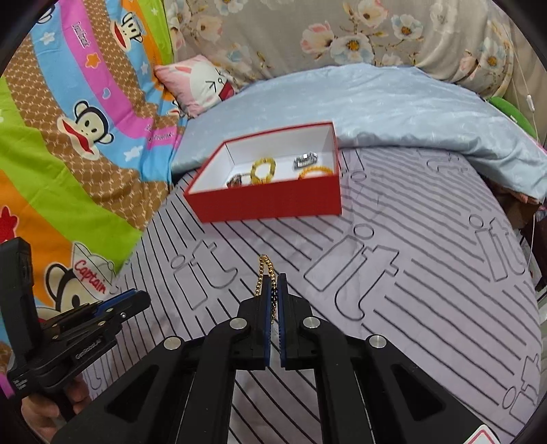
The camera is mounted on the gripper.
Q: Tell me: point (361,75) or point (401,242), which is nearer the camera?
A: Point (401,242).
Q: Tell me: point (221,139) or point (262,376), which is nearer the camera?
A: Point (262,376).
Q: Tell me: point (150,286) or point (121,99), which is nearer the camera?
A: Point (150,286).
Q: I want to know how far point (194,346) is from the camera.
A: Roughly 2.7 inches.
Q: Estimate the distance that separates point (401,242) and point (221,139).
A: Roughly 18.8 inches.
